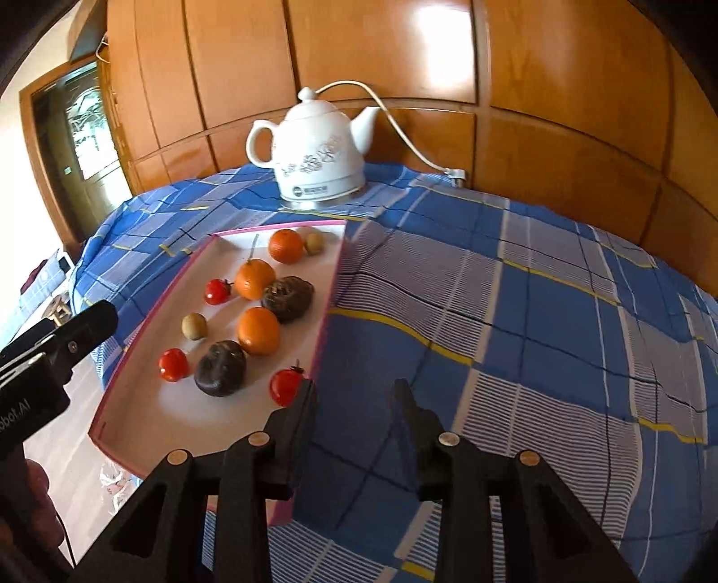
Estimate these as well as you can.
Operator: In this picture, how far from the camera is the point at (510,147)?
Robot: 0.363m.
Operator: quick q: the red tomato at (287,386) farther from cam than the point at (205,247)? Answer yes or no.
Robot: No.
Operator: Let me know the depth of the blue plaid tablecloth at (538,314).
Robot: 0.225m.
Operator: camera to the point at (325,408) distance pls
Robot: 0.178m.
